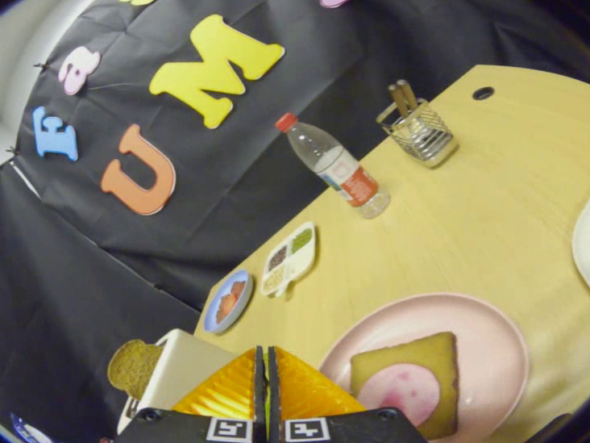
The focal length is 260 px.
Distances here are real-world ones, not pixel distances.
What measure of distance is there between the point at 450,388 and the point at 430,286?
14.3cm

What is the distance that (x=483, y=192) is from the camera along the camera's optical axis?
10.78 inches

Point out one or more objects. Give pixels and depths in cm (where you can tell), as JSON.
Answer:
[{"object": "white toaster", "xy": [185, 374], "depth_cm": 21.5}, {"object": "clear plastic bottle", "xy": [334, 165]}, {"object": "wire mesh holder", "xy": [419, 132]}, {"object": "rounded brown bread slice", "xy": [133, 366], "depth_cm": 20.8}, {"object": "pale wood table", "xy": [479, 213], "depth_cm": 26.0}, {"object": "round pink plate", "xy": [492, 342]}]

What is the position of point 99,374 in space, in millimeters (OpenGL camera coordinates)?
(-750, -673, -603)

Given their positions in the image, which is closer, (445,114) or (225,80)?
(445,114)

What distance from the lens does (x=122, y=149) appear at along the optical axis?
74.9 centimetres

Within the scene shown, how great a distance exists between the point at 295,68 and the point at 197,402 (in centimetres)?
80.0

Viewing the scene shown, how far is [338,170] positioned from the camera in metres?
0.388

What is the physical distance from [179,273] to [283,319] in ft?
2.319

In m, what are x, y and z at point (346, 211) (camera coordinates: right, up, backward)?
(0.113, 0.025, -0.559)

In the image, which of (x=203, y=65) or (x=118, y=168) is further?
(x=118, y=168)

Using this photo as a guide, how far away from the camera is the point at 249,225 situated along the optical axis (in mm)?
877

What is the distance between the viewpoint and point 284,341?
0.380m

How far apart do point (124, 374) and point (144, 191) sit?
31.15 inches

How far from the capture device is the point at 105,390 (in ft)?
1.878

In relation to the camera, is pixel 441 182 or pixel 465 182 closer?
pixel 465 182

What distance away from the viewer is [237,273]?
2.362 feet

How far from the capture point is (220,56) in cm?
59.7
